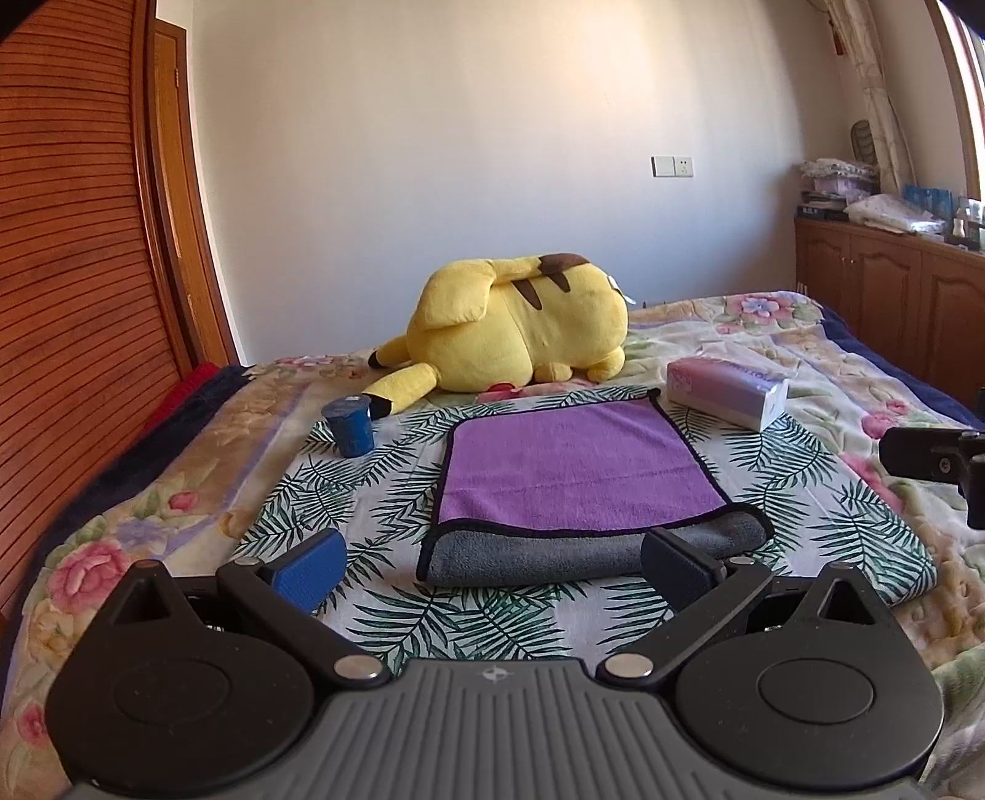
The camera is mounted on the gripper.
Q: Locate the tissue pack in 3D relative to the camera. Output x, y, z in cm, where the axes are x right, y down, z forward.
A: 28.2, -4.4, 51.1
Q: in camera coordinates (x right, y down, z forward), what is the position of the blue cup? use cm.
A: -18.0, -0.3, 54.8
Q: pos of the yellow plush toy relative to cam, x right, y down, z forward, in cm
A: 4.1, -15.2, 73.1
